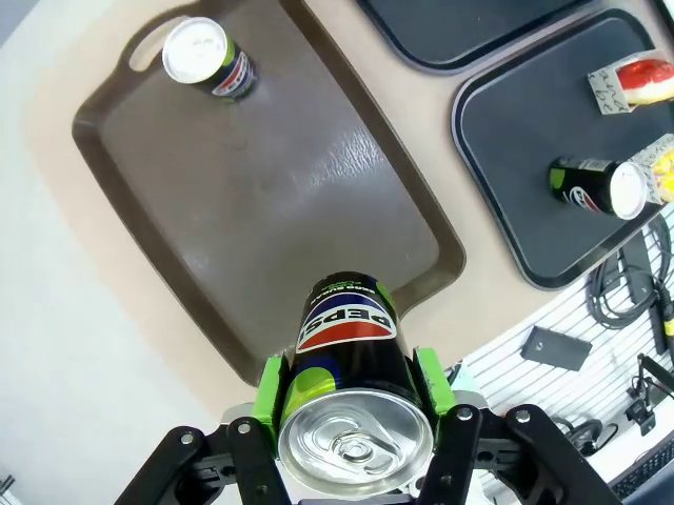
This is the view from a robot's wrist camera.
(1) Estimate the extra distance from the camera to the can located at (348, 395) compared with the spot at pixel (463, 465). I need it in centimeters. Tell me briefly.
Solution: Depth difference is 2.6 cm.
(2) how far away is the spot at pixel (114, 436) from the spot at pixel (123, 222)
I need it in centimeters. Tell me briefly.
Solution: I get 37.4 cm.
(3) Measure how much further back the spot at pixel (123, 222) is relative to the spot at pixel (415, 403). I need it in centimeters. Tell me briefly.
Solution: The spot at pixel (123, 222) is 26.5 cm farther back.
